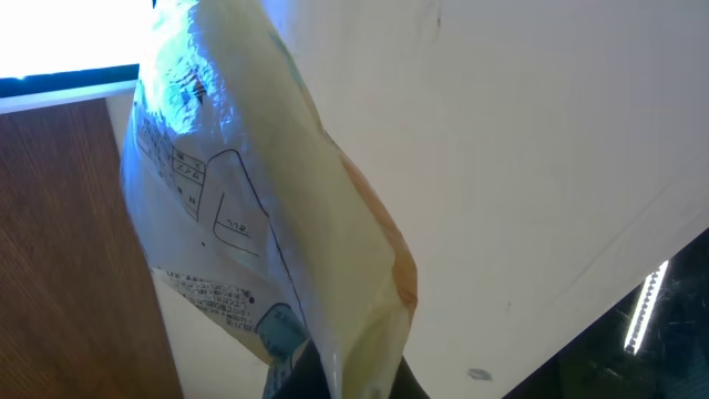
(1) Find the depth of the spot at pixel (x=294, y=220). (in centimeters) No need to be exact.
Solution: 8 centimetres.
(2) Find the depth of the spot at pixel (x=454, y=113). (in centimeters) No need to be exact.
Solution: 19 centimetres.
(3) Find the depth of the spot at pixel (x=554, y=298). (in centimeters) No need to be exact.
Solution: 23 centimetres.
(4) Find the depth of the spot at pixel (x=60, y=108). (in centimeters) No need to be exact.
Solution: 23 centimetres.
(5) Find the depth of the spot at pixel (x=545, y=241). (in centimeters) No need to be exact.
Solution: 21 centimetres.
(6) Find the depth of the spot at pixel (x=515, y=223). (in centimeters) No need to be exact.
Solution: 21 centimetres.
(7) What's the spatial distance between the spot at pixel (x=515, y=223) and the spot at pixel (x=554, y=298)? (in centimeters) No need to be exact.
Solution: 7 centimetres.
